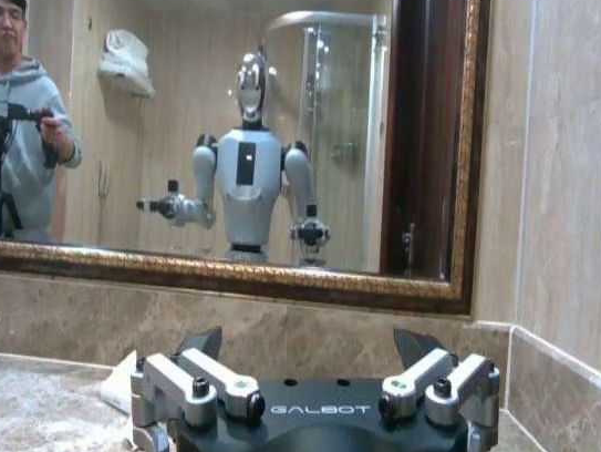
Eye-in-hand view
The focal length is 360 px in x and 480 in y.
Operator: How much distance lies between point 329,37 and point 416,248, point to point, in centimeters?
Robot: 114.0 centimeters
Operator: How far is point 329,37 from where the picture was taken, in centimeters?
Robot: 206.6 centimeters
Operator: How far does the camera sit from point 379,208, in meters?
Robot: 1.519 meters
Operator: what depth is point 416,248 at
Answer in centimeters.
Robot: 139.9 centimeters
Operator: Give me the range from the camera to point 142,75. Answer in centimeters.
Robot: 211.9 centimeters
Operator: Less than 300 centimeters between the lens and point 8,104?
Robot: yes
